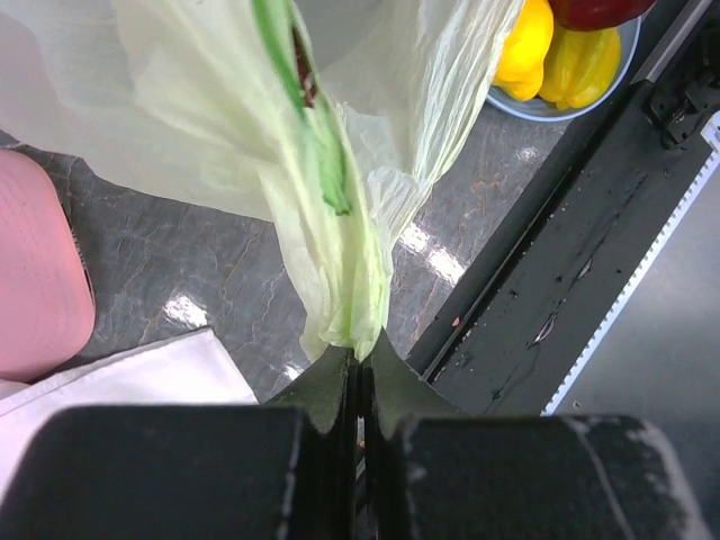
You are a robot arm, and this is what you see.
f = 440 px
Given the point at (21, 164) and the point at (663, 119), return the one farther from the camera. the point at (663, 119)
distance from camera to the point at (533, 188)? around 408 mm
What distance is the point at (665, 323) from the camera at? around 459 mm
the point at (329, 404) or the point at (601, 137) nearer to camera the point at (329, 404)
What is the distance between the camera and the point at (331, 370)? around 98 mm
How far does the point at (329, 404) sit from the point at (533, 188)? around 381 mm
Estimate the real-world distance between the point at (21, 164) and the point at (331, 370). around 273 mm
